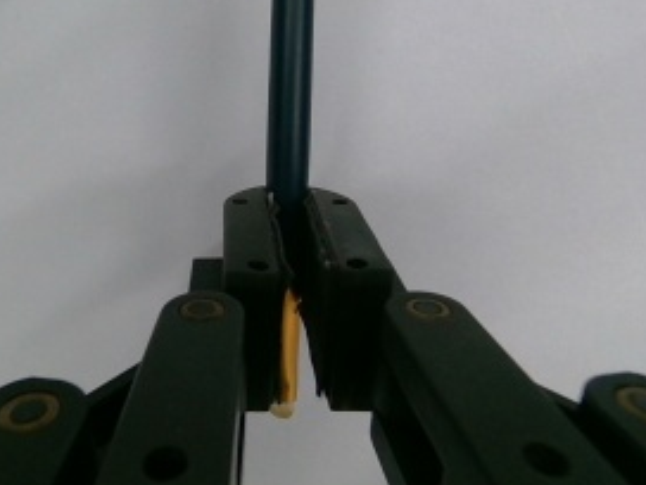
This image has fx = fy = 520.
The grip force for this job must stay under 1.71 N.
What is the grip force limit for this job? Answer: 1.71 N
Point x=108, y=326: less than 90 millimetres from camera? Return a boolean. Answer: false
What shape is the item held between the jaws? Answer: Long, thin and straight
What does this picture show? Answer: A black gripper holds a thin dark blue rod, with a yellow-orange end showing below, against a plain pale grey background.
